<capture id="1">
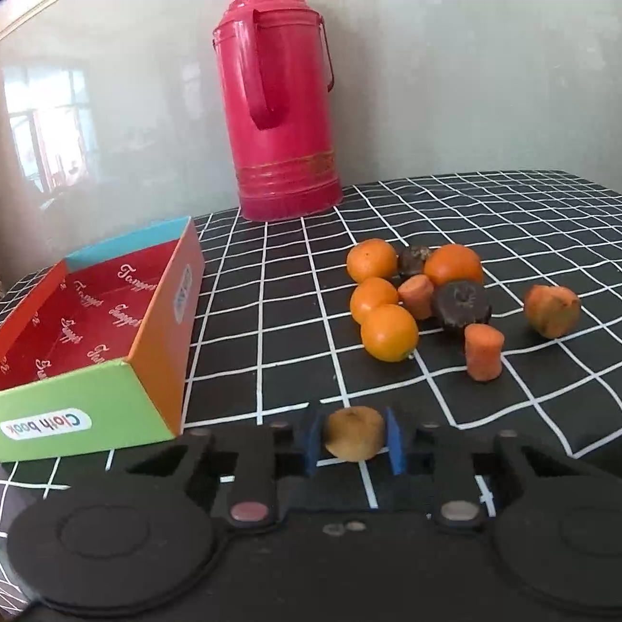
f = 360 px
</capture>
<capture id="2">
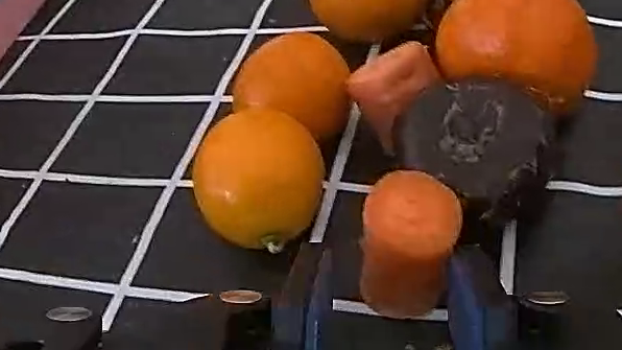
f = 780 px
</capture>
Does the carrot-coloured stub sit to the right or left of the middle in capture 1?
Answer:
right
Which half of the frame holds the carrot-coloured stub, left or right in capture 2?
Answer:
right
